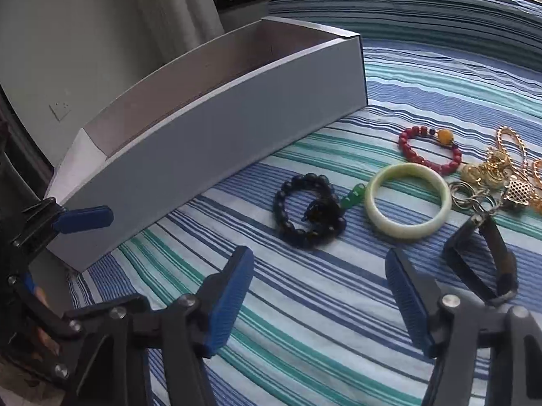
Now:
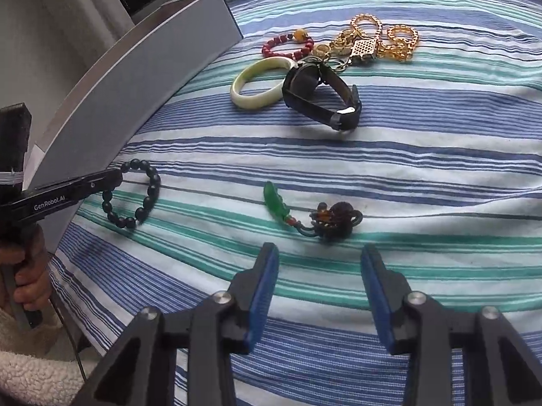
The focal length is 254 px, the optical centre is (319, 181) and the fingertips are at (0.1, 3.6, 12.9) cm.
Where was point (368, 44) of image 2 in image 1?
[524, 190]
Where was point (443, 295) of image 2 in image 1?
out of view
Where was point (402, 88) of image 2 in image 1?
out of view
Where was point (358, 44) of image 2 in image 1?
[513, 184]
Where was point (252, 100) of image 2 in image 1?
[399, 230]
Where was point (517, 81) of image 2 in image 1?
out of view
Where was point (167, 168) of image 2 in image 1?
[268, 276]
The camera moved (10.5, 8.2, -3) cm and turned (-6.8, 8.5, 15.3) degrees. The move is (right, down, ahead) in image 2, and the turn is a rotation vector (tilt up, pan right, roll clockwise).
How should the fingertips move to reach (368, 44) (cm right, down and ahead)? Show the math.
In image 1: (524, 190)
Lens distortion: too large to triangulate
Depth ≈ 23.6 cm
Right of the camera ≈ 5.1 cm
Down from the camera ≈ -14.4 cm
Offset = (right, down, depth) − fingertips = (5.1, -14.4, 23.6) − (0.1, 3.6, 12.9) = (5.0, -18.0, 10.7) cm
If I closed now, would that point be between the fingertips? no
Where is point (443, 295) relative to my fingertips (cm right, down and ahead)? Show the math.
In image 1: out of view, so can't triangulate
Depth ≈ 12.3 cm
Right of the camera ≈ 7.1 cm
Down from the camera ≈ 6.6 cm
Offset = (right, down, depth) − fingertips = (7.1, 6.6, 12.3) − (0.1, 3.6, 12.9) = (7.0, 3.0, -0.6) cm
If I closed now, would that point be between the fingertips? no
